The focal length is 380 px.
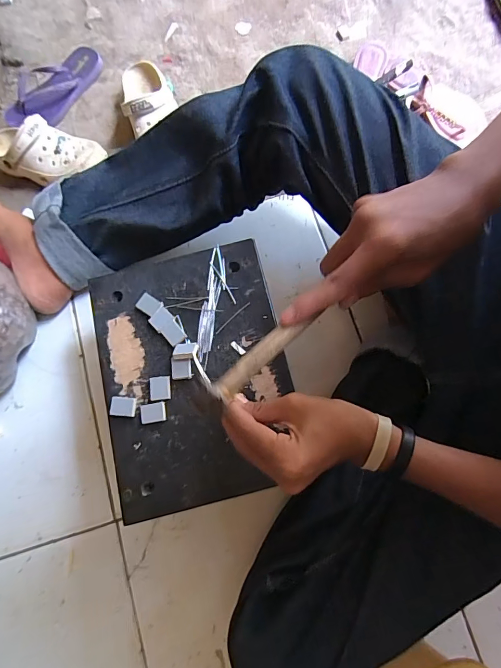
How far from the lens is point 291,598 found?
356mm

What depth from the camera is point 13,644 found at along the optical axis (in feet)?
1.627

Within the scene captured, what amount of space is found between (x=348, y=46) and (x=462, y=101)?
10.11 inches

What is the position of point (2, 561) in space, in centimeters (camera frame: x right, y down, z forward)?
(-32.5, 30.2, 51.8)

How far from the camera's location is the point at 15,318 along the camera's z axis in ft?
1.714

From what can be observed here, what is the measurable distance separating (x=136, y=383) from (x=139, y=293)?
0.341ft

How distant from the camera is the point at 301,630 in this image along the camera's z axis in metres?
0.341

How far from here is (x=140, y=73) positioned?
0.766 meters

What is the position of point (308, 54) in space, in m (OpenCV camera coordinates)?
(0.064, -0.300, 0.410)

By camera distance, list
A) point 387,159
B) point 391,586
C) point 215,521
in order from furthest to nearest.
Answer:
point 215,521 → point 387,159 → point 391,586

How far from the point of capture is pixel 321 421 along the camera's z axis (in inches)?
12.54

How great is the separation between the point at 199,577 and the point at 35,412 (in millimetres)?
326

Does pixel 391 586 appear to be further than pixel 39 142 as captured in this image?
No

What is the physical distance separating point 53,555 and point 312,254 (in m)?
0.549

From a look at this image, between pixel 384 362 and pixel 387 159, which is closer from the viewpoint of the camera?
pixel 387 159

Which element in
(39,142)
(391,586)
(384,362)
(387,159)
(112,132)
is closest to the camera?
(391,586)

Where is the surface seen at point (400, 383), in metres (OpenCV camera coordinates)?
(0.174, 0.058, 0.417)

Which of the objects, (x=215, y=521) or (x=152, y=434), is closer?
(x=152, y=434)

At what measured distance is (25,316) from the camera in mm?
546

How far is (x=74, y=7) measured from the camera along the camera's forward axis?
0.891 meters

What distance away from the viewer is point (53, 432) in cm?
55.7

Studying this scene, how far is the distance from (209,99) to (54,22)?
0.699m

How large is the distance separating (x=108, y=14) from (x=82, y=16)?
60 mm
